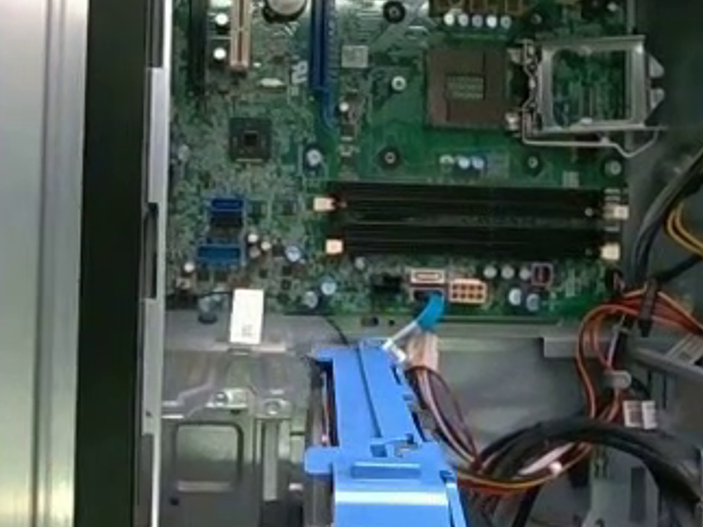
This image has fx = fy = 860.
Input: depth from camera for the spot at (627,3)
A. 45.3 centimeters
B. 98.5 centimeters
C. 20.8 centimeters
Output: A. 45.3 centimeters
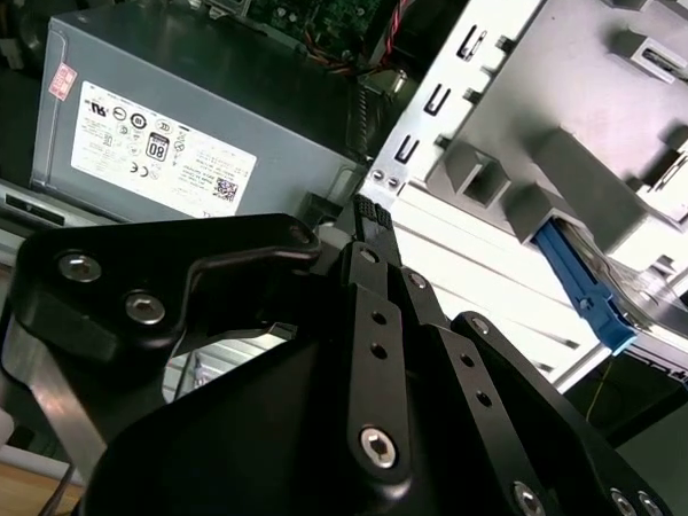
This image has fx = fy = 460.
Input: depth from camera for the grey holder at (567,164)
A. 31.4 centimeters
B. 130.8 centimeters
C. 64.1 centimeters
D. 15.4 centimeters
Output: A. 31.4 centimeters
